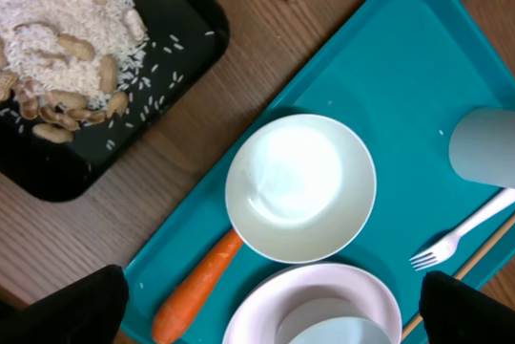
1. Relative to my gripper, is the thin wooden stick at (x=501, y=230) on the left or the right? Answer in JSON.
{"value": "right"}
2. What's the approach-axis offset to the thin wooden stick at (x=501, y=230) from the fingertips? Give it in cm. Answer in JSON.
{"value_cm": 20.3}
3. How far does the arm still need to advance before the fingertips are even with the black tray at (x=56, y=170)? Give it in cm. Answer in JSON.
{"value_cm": 15.4}
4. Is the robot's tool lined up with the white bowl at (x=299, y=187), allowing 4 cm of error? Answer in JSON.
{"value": false}
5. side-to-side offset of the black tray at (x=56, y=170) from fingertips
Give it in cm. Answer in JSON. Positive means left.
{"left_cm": 17.7}
